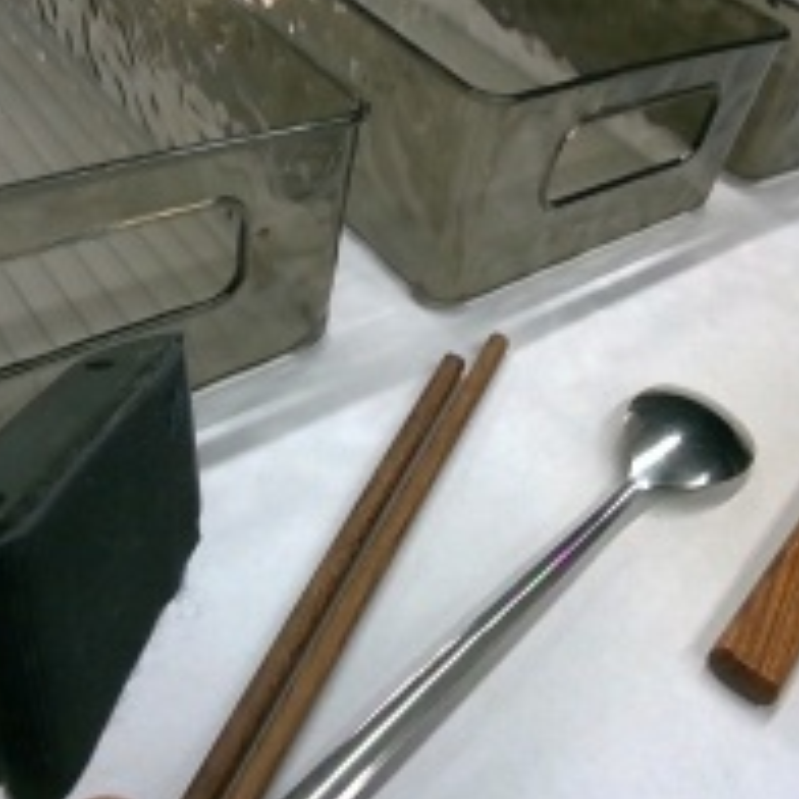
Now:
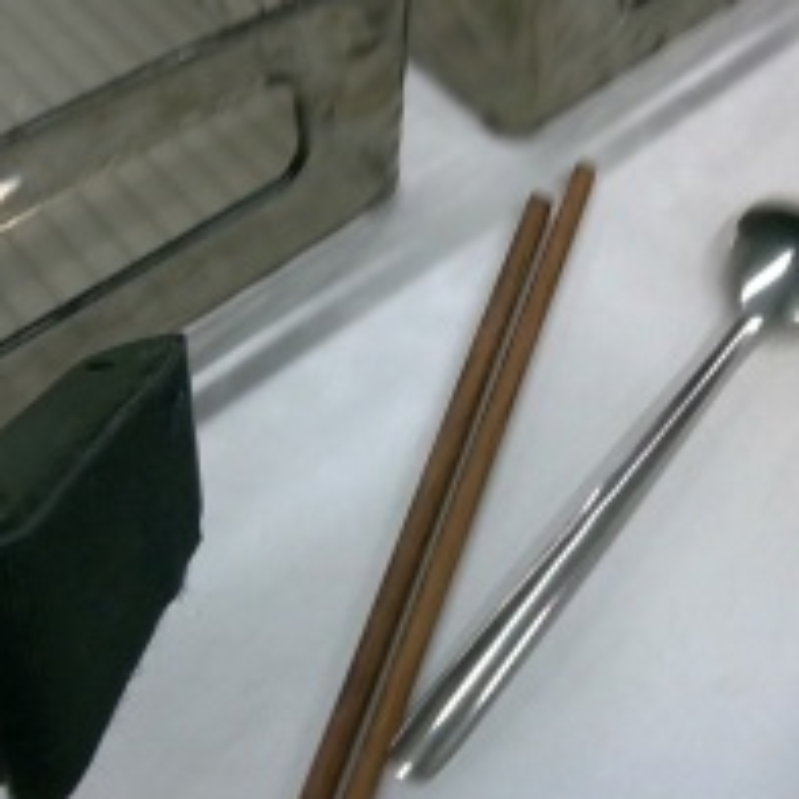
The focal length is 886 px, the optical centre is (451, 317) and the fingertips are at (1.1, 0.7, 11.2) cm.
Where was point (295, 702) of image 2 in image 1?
[136, 798]
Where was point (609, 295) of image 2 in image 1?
[508, 451]
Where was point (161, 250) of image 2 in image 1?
[87, 341]
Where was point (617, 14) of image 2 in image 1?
[537, 210]
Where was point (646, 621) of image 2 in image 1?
[511, 756]
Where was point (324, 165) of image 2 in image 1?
[256, 296]
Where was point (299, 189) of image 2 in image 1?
[230, 314]
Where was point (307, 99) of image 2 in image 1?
[251, 227]
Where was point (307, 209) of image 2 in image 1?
[236, 337]
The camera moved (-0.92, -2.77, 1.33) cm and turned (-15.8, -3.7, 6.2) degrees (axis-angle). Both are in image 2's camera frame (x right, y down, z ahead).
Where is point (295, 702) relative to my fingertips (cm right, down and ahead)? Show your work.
Same point in image 1: (136, 798)
Lens distortion: small
With the camera's turn undone = (136, 798) rotated by (15.8, 3.7, -6.2) degrees = (262, 535)
Shift in y = 535 - 702 = -167 px
Pixels from centre = 535 - 317 = 218 px
Depth = (focal length * move down - pixels from centre * move ahead) / shift = (886 * (-2.77) - 218 * 1.33) / (-167) = (-2454.22 - 289.94) / (-167) = -2744.16 / (-167) = 16.4 cm
Right of the camera = (x - centre x) * depth / focal length = (295 - 451) * 16.4 / 886 = -2.9 cm
Down from the camera = (y - centre y) * depth / focal length = (702 - 317) * 16.4 / 886 = 7.1 cm
Offset = (right, down, depth) - fingertips = (-2.9, 7.1, 16.4) - (1.1, 0.7, 11.2) = (-4.0, 6.4, 5.2) cm
Between the fingers? no
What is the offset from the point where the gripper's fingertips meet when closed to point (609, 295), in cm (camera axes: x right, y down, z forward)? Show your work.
Same point in image 1: (508, 451)
Lens distortion: small
With the camera's turn undone = (508, 451) rotated by (15.8, 3.7, -6.2) degrees = (567, 195)
Shift in y = 195 - 295 = -100 px
Pixels from centre = 195 - 317 = -122 px
Depth = (focal length * move down - pixels from centre * move ahead) / shift = (886 * (-2.77) - (-122) * 1.33) / (-100) = (-2454.22 - (-162.26)) / (-100) = -2291.96 / (-100) = 22.9 cm
Right of the camera = (x - centre x) * depth / focal length = (609 - 451) * 22.9 / 886 = 4.1 cm
Down from the camera = (y - centre y) * depth / focal length = (295 - 317) * 22.9 / 886 = -0.6 cm
Offset = (right, down, depth) - fingertips = (4.1, -0.6, 22.9) - (1.1, 0.7, 11.2) = (3.0, -1.3, 11.7) cm
Between the fingers? no
